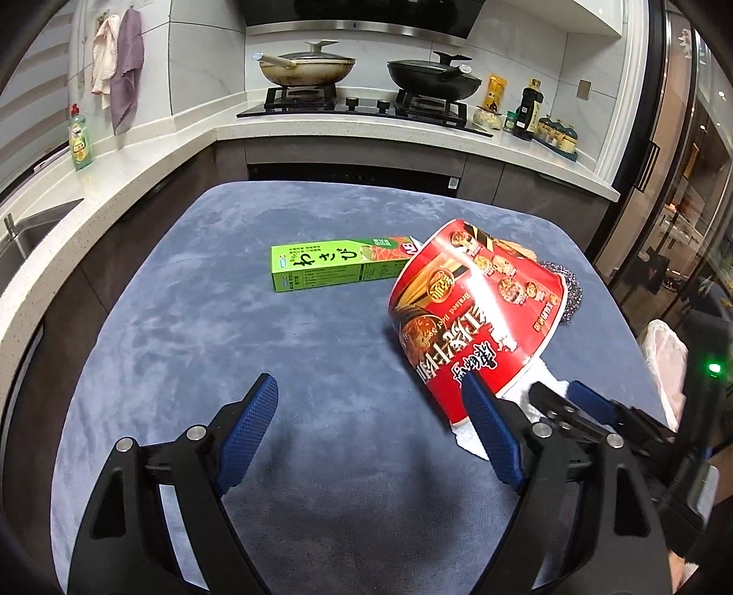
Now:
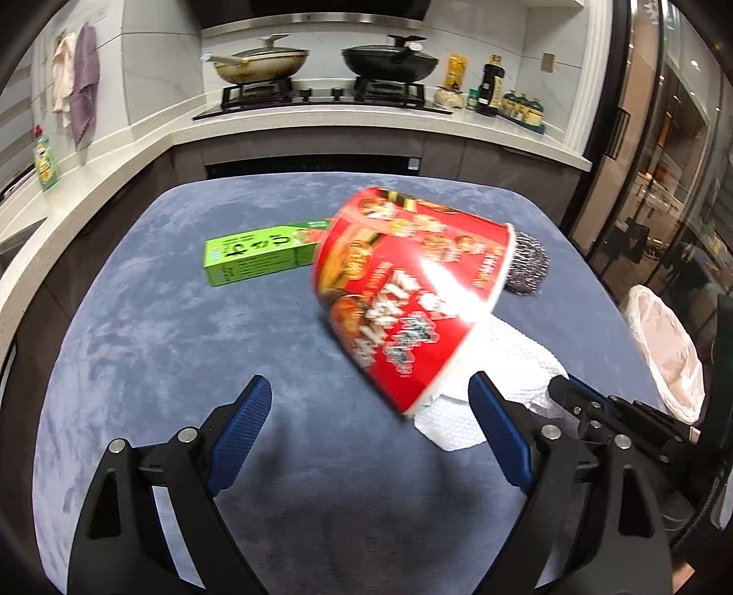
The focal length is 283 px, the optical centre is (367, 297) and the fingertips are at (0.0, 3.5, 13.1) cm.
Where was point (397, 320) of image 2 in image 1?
[468, 345]
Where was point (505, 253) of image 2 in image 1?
[559, 304]
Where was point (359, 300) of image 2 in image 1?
[437, 321]
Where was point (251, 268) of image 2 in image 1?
[316, 278]
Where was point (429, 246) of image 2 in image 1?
[504, 287]
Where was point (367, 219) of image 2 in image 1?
[456, 252]
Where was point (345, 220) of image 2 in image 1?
[436, 248]
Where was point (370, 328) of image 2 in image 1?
[442, 348]
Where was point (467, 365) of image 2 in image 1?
[519, 392]
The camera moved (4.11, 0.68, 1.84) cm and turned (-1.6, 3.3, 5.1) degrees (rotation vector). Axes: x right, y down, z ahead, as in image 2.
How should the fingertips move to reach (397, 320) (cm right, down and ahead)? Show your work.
In image 1: (468, 345)
Lens distortion: too large to triangulate
Estimated depth ≈ 14.9 cm
Right of the camera = (x − centre x) × depth ÷ focal length = (397 − 367) × 14.9 ÷ 283 = 1.6 cm
Down from the camera = (y − centre y) × depth ÷ focal length = (320 − 297) × 14.9 ÷ 283 = 1.2 cm
Offset = (right, down, depth) − fingertips = (1.6, 1.2, 14.9) − (0.0, 3.5, 13.1) = (1.6, -2.3, 1.8) cm
Between the fingers? no
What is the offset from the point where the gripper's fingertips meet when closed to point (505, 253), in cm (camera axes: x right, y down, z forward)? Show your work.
In image 1: (559, 304)
Lens distortion: too large to triangulate
Estimated depth ≈ 14.1 cm
Right of the camera ≈ 7.6 cm
Down from the camera ≈ -2.4 cm
Offset = (right, down, depth) − fingertips = (7.6, -2.4, 14.1) − (0.0, 3.5, 13.1) = (7.6, -5.9, 1.0) cm
Between the fingers? no
